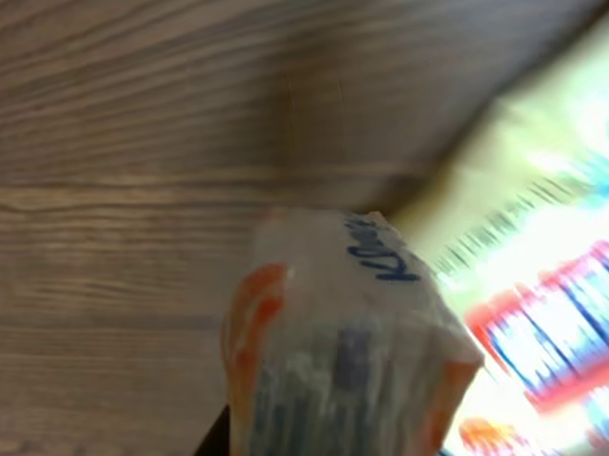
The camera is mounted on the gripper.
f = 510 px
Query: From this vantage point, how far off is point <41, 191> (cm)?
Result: 24.0 cm
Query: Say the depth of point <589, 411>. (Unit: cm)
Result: 18.4 cm
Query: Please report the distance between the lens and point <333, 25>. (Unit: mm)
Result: 196 mm
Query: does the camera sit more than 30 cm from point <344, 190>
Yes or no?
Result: no
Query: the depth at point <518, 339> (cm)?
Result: 18.5 cm
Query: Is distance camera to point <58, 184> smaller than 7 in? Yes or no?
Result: no
